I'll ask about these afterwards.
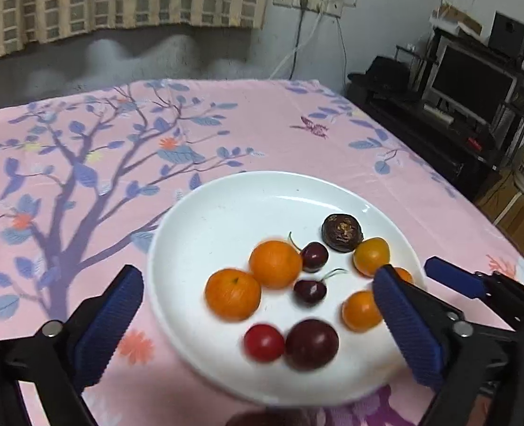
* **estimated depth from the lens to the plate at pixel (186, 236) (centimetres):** 26.9
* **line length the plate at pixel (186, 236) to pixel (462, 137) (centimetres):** 104.9
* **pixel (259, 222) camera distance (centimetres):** 31.0
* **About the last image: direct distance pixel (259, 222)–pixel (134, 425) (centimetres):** 23.1
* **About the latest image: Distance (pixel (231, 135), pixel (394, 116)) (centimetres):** 92.1
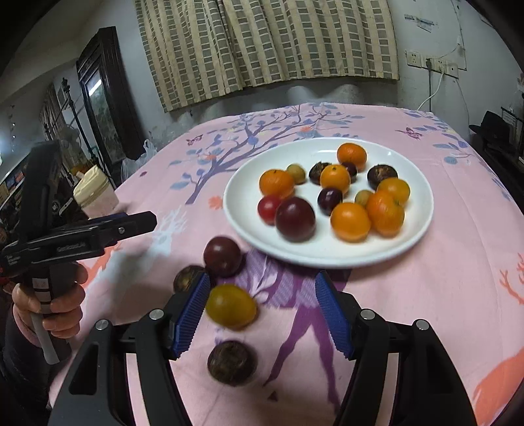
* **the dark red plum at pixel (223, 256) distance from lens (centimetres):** 17.9
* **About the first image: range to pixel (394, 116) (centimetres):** 107.9
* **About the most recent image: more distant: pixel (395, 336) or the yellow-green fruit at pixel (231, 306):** yellow-green fruit at pixel (231, 306)
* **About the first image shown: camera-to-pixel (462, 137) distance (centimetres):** 86.1
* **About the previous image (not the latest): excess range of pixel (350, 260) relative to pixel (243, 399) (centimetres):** 11.3
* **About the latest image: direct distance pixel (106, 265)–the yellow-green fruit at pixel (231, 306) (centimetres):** 25.0
